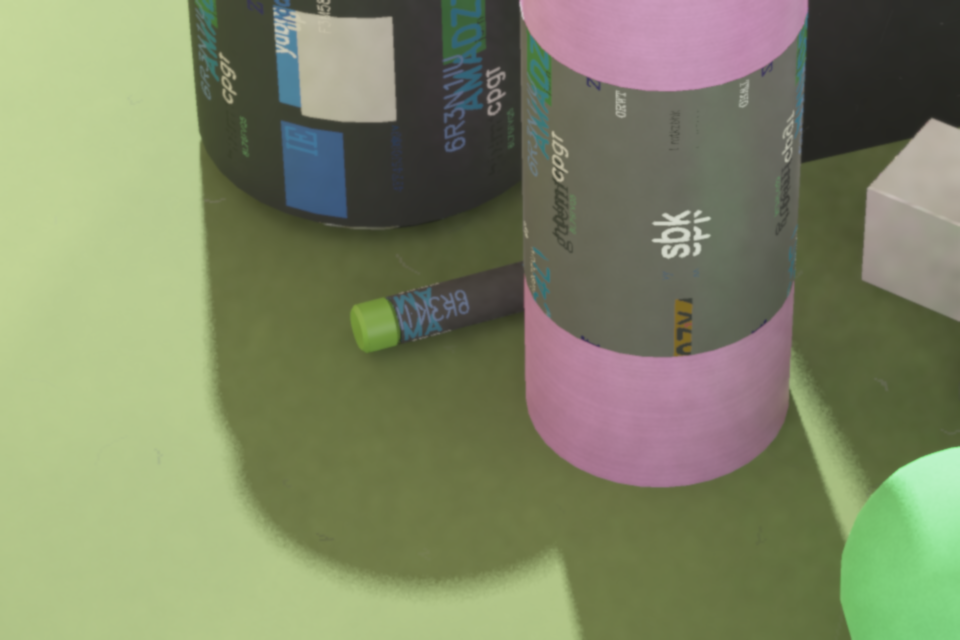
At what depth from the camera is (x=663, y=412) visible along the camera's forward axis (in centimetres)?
90.1

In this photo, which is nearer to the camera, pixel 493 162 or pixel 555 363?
pixel 555 363

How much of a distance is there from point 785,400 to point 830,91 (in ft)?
0.30

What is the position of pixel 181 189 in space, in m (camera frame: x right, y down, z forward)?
(-0.072, -0.032, 0.994)

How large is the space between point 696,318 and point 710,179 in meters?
0.04

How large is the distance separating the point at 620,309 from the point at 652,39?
0.08 metres

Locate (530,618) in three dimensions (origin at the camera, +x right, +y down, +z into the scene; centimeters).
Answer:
(1.1, 6.4, 88.9)

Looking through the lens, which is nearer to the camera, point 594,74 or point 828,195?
point 594,74

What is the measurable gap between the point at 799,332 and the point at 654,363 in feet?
0.24

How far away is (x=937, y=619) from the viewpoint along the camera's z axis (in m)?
0.83

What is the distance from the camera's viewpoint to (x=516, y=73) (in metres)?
0.96

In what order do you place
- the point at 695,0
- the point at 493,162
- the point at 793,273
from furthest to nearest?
the point at 493,162 > the point at 793,273 > the point at 695,0

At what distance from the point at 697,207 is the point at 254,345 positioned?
13.7 cm

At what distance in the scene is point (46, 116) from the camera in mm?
1015

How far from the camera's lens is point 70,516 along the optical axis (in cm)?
91.4

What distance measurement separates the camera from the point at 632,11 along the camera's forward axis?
826mm

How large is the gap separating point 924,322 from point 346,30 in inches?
5.93

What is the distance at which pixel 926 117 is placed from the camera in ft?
3.28

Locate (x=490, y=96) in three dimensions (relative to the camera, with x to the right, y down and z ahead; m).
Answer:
(0.002, -0.052, 0.958)

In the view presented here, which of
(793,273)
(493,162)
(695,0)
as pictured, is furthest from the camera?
(493,162)

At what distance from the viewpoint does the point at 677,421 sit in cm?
90.4

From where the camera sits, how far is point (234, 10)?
94.4cm
